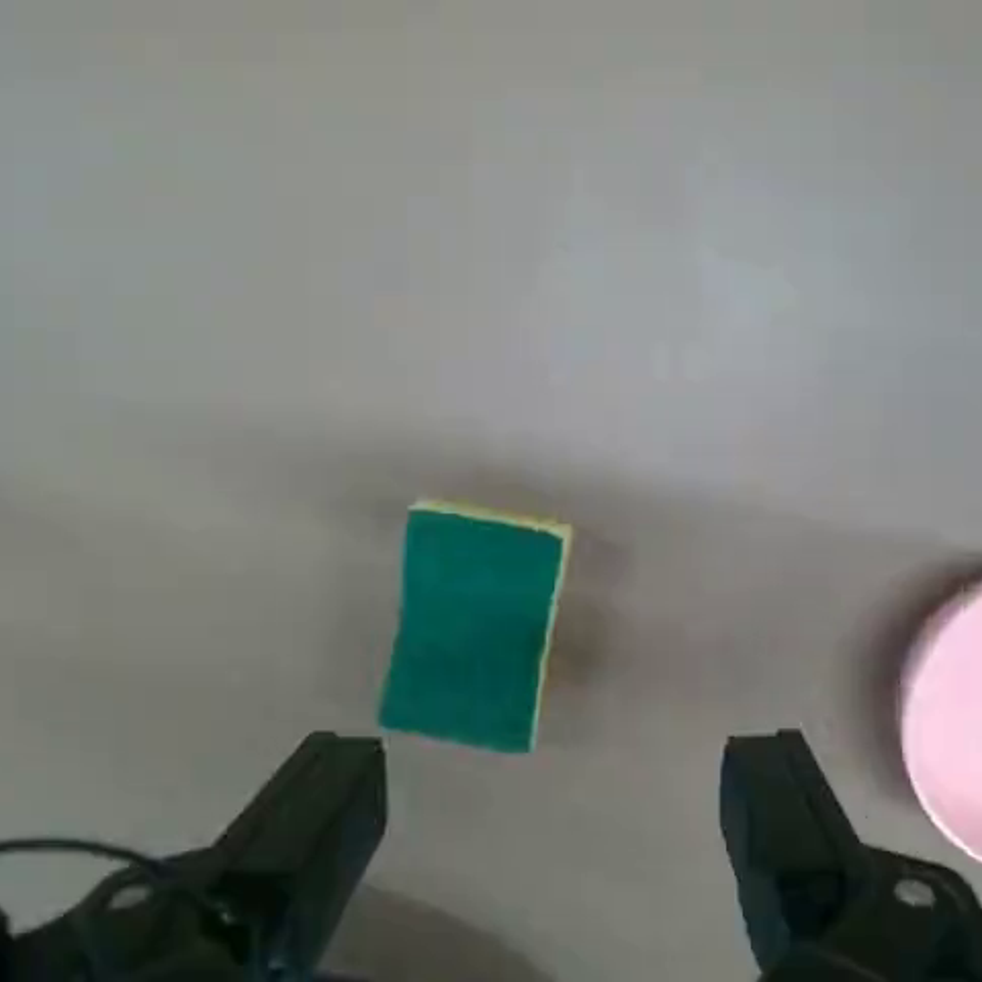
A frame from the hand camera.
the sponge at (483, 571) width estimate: 6 centimetres.
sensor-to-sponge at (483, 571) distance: 34 centimetres.
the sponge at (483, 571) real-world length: 10 centimetres.
